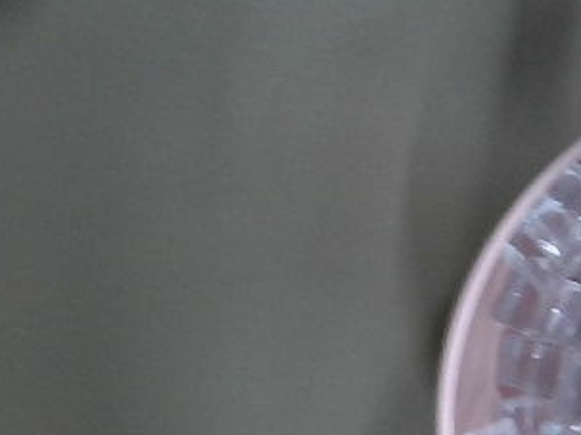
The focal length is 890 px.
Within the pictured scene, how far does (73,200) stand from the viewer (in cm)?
33.7

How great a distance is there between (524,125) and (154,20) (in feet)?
0.476

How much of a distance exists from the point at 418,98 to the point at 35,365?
0.175 metres

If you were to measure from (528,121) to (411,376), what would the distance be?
0.361ft

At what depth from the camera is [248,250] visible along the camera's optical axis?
13.36 inches

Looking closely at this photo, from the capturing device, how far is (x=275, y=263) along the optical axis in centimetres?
34.0

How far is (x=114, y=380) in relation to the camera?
0.336m

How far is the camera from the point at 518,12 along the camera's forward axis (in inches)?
13.68

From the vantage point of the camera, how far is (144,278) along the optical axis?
337 mm

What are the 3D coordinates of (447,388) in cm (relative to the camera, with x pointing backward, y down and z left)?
(-24.1, 4.7, -4.4)

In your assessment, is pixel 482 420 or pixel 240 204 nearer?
pixel 482 420

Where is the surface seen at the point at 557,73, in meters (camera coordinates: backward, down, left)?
(-0.347, -0.057, -0.105)

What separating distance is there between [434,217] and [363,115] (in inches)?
1.87

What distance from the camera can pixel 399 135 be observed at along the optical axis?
0.343 m

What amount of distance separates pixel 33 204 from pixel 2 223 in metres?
0.013

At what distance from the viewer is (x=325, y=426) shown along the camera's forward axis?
0.339m

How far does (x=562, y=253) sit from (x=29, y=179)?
192 mm

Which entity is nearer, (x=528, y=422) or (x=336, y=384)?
(x=528, y=422)

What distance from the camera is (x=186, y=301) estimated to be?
0.338 metres

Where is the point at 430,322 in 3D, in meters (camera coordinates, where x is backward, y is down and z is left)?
(-0.342, 0.041, -0.055)

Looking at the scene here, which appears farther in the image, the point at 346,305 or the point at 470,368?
the point at 346,305
